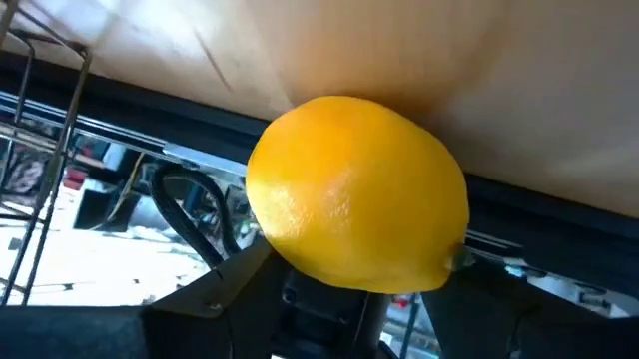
depth to the yellow lemon	3 inches
